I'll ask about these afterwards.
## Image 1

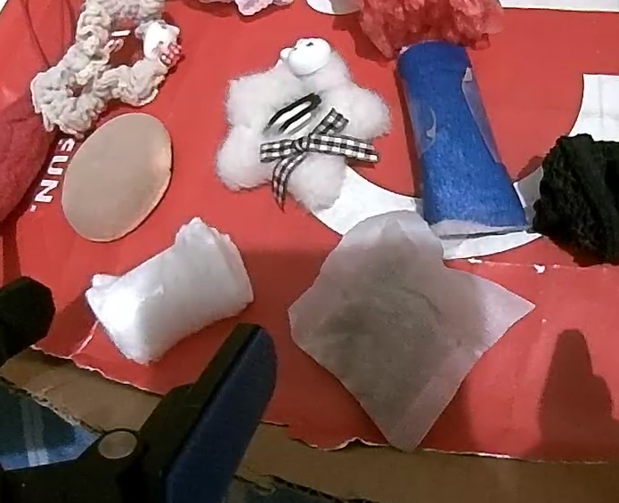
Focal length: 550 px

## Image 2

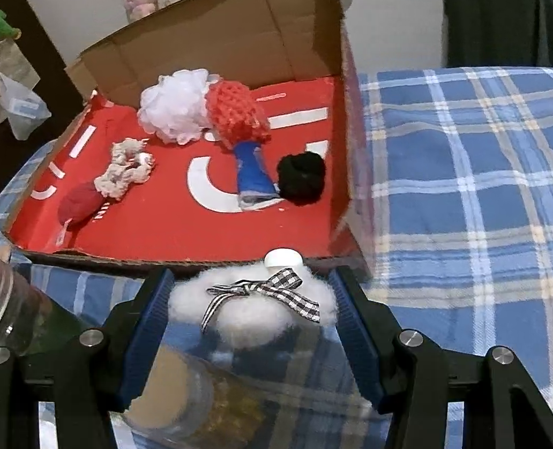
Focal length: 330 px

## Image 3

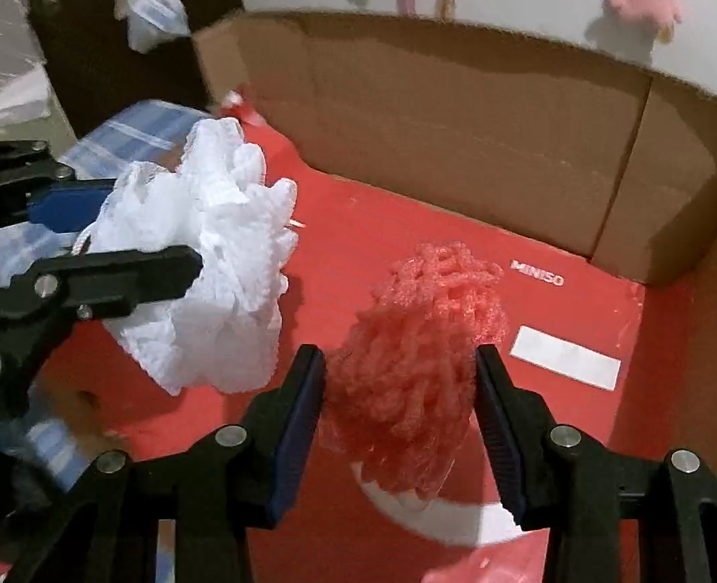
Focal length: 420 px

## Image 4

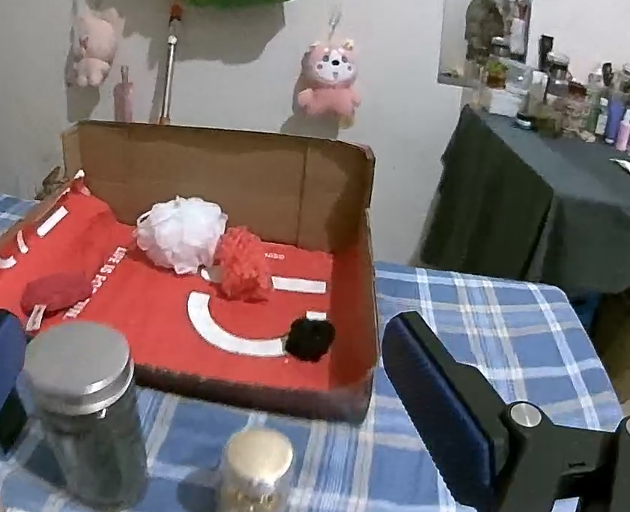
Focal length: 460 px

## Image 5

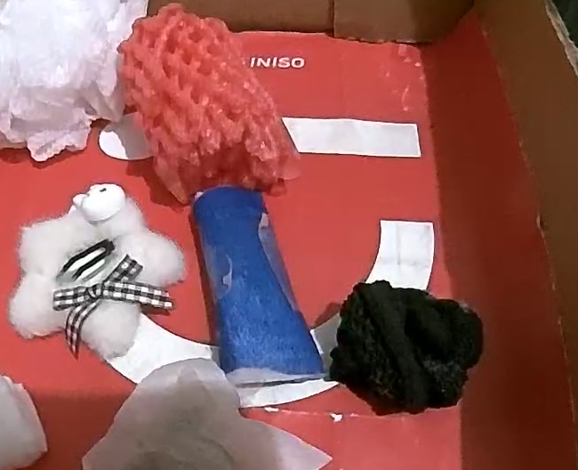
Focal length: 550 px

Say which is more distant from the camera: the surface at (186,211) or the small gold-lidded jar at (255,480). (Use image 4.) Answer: surface at (186,211)
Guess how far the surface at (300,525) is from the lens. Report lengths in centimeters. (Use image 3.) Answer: 17.7
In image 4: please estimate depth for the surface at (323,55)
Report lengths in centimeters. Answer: 122.2
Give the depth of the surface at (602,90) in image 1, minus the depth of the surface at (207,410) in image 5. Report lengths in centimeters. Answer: 2.7
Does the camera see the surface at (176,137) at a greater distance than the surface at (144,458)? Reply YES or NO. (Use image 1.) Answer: YES
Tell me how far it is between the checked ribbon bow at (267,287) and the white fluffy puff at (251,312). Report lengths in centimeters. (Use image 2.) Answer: 1.0
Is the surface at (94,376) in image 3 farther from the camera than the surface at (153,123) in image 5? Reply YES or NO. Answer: YES
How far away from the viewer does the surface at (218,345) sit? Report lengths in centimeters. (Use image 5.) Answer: 15.9
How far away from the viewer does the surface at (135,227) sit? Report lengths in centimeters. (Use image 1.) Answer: 19.9
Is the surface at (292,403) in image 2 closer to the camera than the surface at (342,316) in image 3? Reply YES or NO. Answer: YES
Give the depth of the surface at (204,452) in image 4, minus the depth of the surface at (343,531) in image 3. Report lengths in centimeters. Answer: 13.2
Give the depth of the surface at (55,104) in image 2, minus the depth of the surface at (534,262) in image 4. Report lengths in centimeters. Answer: 52.0
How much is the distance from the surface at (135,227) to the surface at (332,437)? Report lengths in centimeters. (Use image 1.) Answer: 10.6
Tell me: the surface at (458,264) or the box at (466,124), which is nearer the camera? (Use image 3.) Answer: surface at (458,264)
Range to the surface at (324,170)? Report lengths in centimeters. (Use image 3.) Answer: 34.0
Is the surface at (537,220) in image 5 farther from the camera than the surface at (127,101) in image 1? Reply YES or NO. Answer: NO
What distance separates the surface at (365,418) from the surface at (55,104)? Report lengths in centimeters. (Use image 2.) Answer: 180.5
